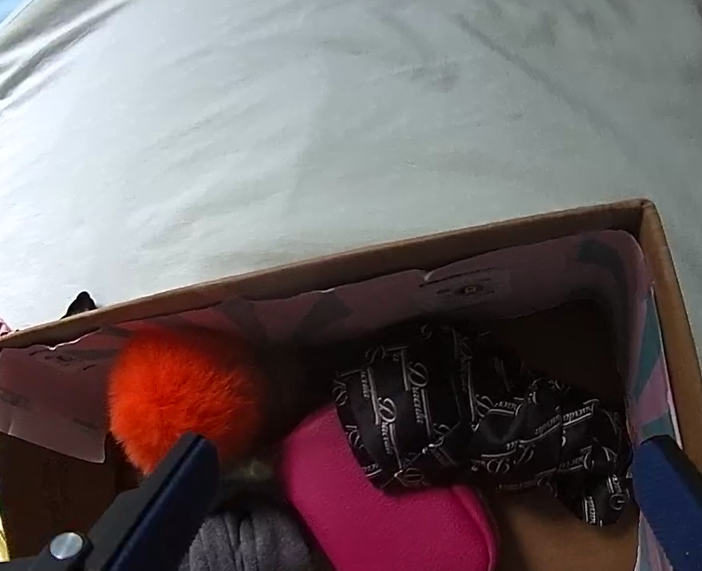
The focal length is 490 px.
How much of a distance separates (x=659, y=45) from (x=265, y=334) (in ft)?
0.81

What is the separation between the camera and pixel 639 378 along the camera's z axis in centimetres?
14.0

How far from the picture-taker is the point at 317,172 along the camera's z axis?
261mm

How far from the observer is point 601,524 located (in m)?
0.16

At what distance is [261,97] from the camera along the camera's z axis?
11.51 inches

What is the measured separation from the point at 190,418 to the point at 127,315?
4.7 cm

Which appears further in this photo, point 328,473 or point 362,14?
point 362,14

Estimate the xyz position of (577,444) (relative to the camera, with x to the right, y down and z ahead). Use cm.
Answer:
(8.0, 5.7, 15.6)

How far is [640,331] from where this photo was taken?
131 millimetres

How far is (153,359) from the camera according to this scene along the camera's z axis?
0.18 meters

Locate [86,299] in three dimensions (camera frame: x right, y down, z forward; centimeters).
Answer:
(-18.2, 0.9, 30.0)

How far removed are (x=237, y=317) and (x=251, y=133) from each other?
0.510 ft

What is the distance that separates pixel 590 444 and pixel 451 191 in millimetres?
133

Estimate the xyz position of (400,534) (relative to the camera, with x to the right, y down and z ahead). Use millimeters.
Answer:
(16, 93, 167)

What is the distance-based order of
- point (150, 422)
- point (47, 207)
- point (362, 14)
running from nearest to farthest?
point (150, 422), point (362, 14), point (47, 207)

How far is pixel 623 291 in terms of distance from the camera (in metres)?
0.15

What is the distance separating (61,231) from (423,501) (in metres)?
0.34

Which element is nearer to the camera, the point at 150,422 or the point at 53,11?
the point at 150,422

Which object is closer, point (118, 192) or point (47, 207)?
point (118, 192)

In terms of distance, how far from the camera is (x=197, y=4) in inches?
13.71

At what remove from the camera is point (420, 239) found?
13.6cm

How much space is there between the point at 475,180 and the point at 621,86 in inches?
3.71

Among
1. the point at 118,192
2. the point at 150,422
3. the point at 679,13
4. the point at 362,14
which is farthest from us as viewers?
the point at 118,192
